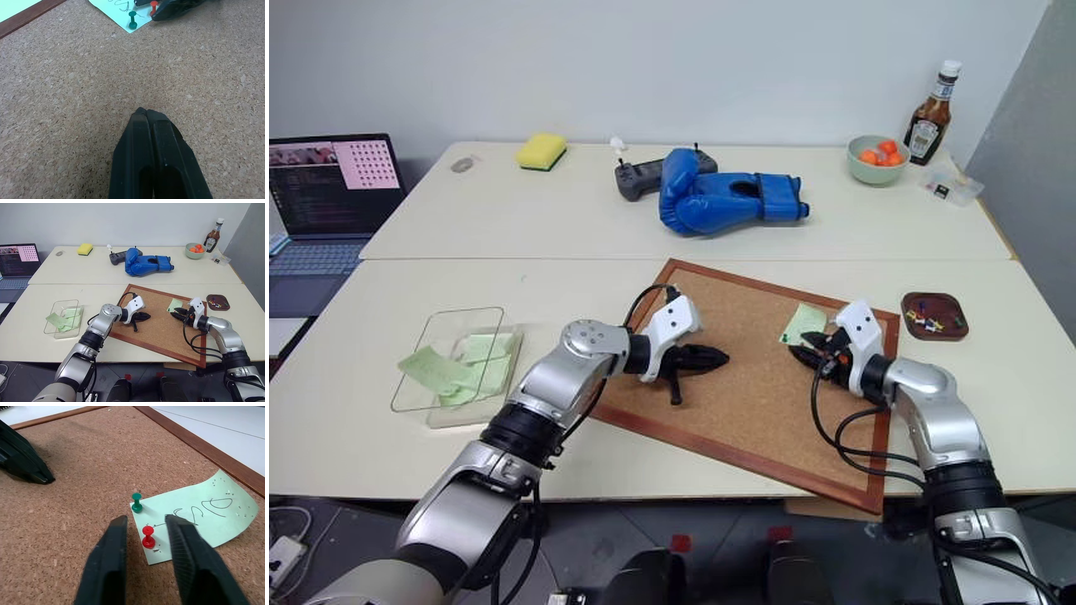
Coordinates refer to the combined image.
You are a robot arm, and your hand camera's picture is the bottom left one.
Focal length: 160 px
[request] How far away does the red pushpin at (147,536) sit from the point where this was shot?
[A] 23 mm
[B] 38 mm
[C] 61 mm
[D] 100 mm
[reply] D
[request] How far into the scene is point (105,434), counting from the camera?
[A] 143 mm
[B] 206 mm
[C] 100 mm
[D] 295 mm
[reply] B
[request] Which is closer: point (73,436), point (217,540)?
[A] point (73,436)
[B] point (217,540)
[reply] B
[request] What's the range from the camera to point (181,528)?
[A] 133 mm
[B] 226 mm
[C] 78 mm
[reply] C
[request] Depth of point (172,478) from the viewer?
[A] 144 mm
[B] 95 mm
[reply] A
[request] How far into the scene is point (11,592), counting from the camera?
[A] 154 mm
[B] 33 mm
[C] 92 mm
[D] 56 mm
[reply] C
